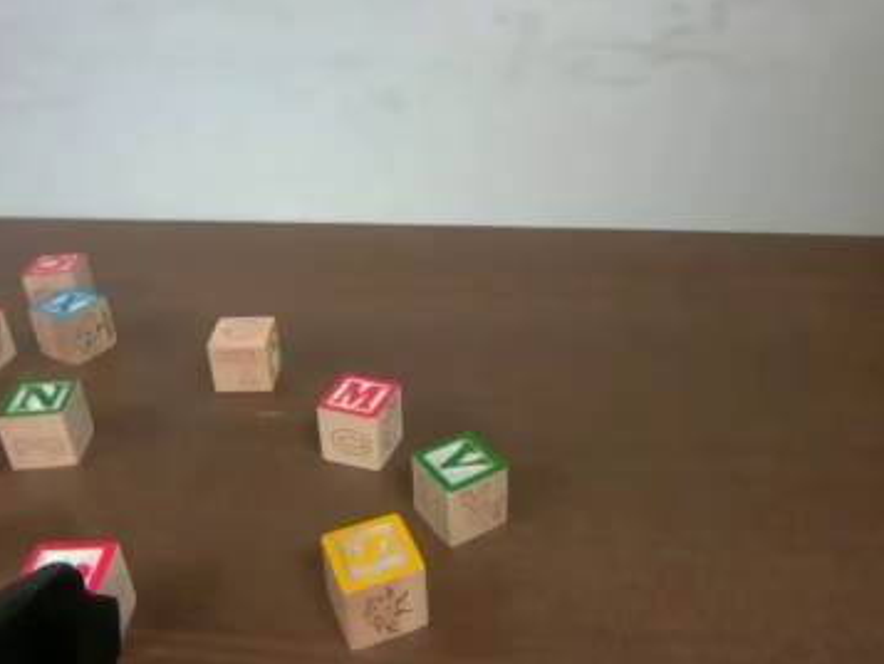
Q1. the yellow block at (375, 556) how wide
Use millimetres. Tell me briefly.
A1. My estimate is 31 millimeters.

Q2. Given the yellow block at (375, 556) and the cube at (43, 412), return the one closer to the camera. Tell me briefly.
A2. The yellow block is closest.

